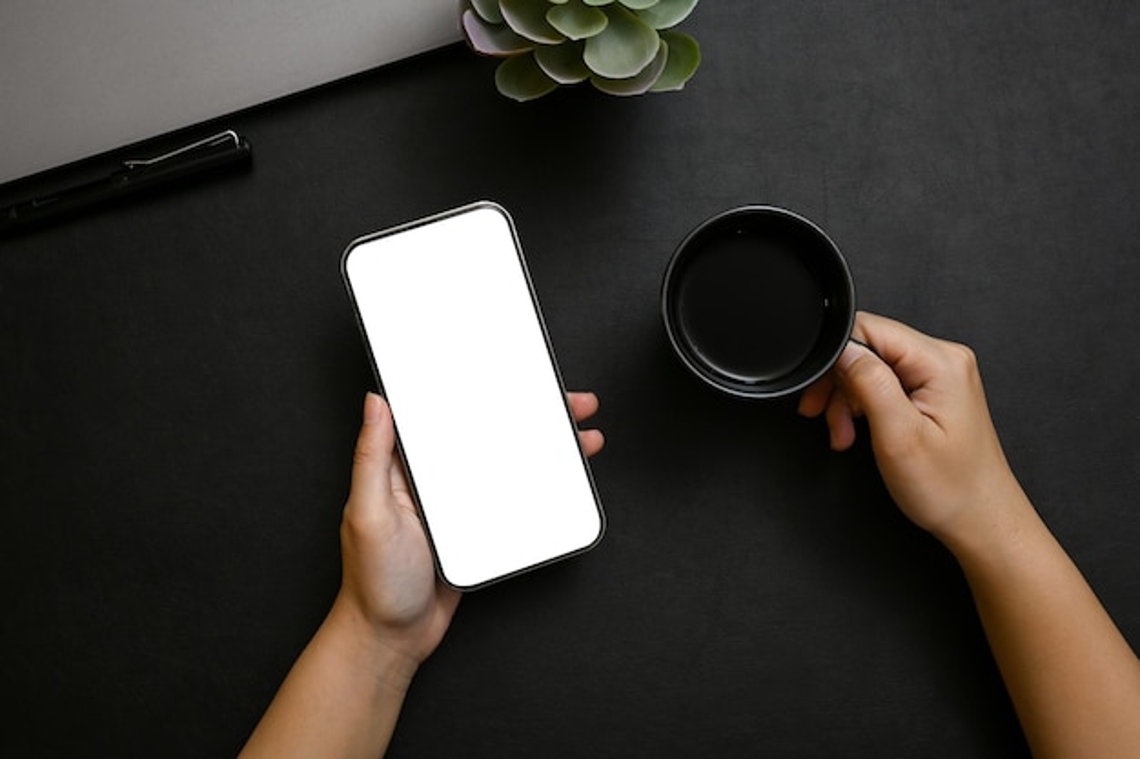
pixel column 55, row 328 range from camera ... 0.641 meters
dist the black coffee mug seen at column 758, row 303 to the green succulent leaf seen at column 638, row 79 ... 0.102 meters
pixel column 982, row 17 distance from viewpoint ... 0.633 meters
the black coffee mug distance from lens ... 0.599 meters
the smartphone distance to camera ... 0.610 meters
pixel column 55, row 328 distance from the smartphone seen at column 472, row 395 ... 0.187 meters
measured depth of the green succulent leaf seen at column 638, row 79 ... 0.578 meters
